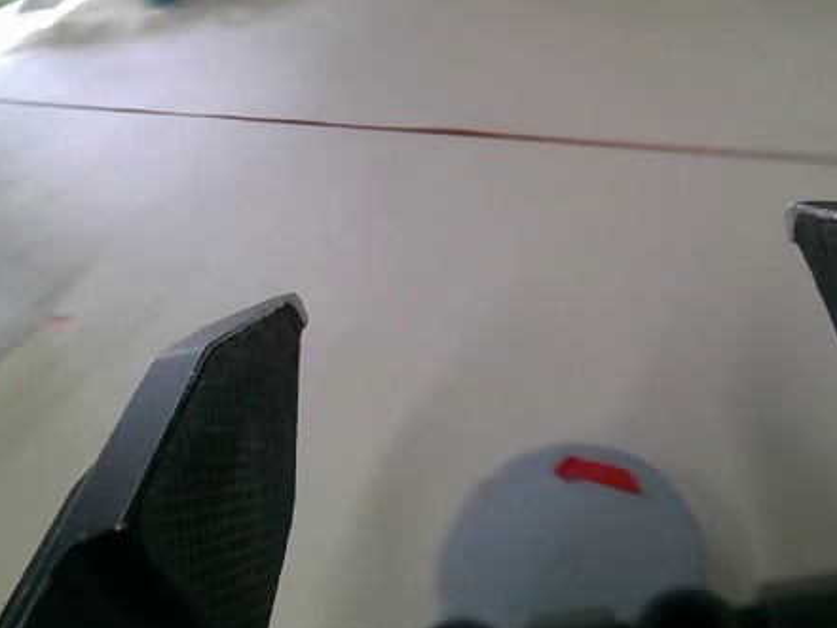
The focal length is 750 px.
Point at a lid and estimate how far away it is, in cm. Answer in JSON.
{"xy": [572, 530], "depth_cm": 11.5}
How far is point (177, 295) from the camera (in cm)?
22.5
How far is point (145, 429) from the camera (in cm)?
6.8
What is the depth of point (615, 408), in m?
0.15
